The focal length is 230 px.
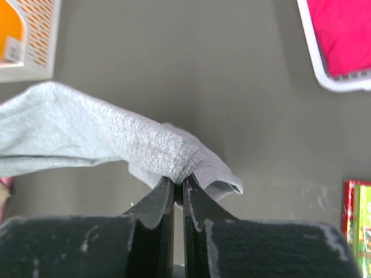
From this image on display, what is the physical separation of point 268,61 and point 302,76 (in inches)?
2.92

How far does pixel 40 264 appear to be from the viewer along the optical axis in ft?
0.097

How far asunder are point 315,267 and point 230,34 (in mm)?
545

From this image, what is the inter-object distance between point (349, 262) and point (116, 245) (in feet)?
0.106

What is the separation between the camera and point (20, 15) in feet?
1.759

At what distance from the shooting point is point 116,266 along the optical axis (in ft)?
0.096

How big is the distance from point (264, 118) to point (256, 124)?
2.0 centimetres

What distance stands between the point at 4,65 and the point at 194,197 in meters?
0.674

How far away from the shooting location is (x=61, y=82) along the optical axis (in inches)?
24.13

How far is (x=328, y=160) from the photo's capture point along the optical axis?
42.9 centimetres

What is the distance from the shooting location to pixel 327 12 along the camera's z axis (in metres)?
0.440

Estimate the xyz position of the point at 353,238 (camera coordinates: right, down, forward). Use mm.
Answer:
(288, 171, 385)

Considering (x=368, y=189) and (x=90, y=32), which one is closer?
(x=368, y=189)

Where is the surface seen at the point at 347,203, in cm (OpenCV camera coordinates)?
(29.2, 11.5, 40.4)

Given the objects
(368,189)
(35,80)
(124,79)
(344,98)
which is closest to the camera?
(368,189)

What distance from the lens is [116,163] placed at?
0.541 meters

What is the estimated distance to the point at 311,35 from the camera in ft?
1.198

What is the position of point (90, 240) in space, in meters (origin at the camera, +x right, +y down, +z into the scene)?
(-0.013, 0.014, 0.031)

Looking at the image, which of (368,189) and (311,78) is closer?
(368,189)

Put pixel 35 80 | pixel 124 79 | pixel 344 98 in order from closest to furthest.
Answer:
pixel 344 98, pixel 124 79, pixel 35 80

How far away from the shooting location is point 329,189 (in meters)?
0.423

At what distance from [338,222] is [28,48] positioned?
0.782 meters

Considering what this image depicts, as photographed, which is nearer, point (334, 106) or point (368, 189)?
point (368, 189)
